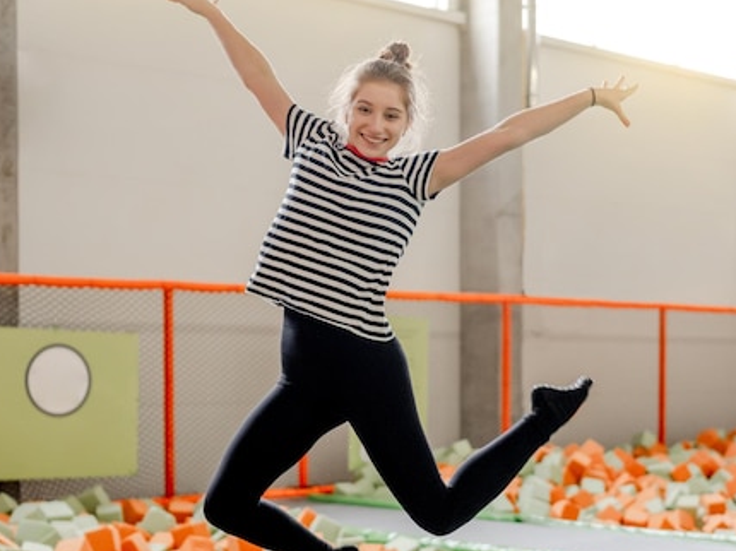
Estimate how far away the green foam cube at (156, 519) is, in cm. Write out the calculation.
Endpoints: (148, 508), (174, 526)
True size ≈ 13.6 cm
Size in the image = √((174 − 148)² + (526 − 508)²) = 32 px
Focal length ≈ 1280 px
Distance from the camera = focal length × true size ÷ size in the image = 1280 × 13.6 ÷ 32 = 544.0 cm
